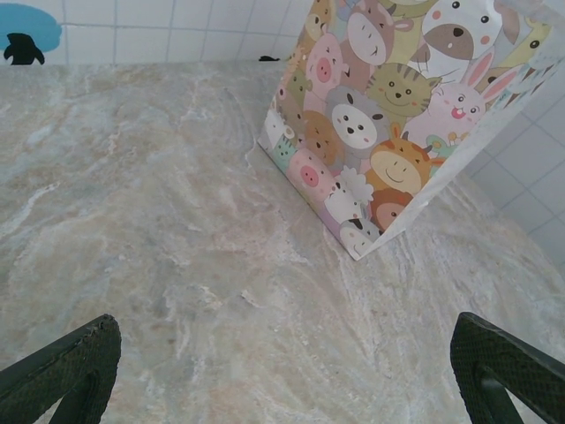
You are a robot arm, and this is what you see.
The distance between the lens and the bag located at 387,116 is 12 inches.
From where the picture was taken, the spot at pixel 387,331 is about 14 inches away.
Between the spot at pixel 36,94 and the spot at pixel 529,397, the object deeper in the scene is the spot at pixel 36,94.
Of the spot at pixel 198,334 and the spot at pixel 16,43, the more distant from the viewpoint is the spot at pixel 16,43.
